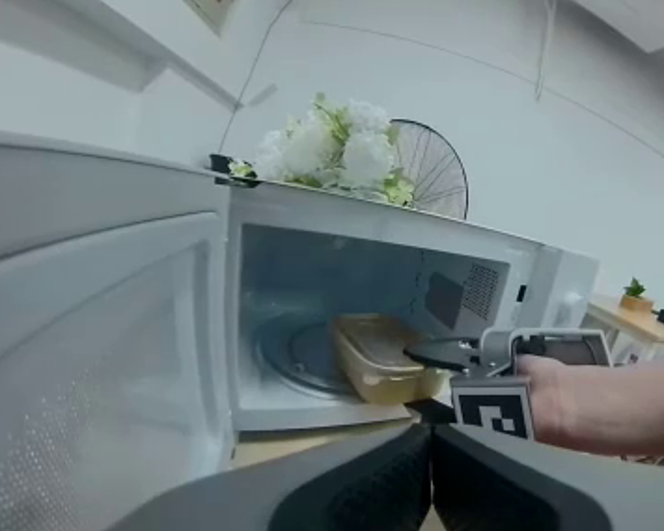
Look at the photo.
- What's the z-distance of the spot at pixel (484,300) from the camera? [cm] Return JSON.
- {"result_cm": 32.7}
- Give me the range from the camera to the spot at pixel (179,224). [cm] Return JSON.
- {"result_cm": 13.7}
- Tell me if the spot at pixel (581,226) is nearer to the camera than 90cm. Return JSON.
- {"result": false}
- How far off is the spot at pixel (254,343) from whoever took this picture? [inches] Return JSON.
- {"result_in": 15.6}
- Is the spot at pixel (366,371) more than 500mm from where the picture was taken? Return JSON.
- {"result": false}
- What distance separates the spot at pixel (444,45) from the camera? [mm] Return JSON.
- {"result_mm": 1486}
